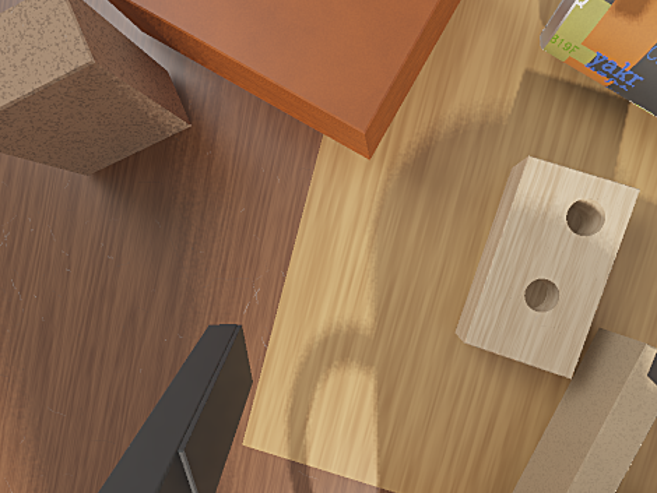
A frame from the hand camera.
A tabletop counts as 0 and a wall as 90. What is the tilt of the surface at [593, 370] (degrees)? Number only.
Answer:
90
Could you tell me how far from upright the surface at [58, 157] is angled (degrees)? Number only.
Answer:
0
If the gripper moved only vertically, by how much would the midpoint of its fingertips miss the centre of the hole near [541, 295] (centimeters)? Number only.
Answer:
5.8
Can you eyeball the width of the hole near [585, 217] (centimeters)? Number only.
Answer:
1.8
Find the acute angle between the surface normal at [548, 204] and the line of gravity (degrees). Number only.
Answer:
0
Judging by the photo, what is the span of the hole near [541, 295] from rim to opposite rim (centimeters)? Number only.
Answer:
1.7
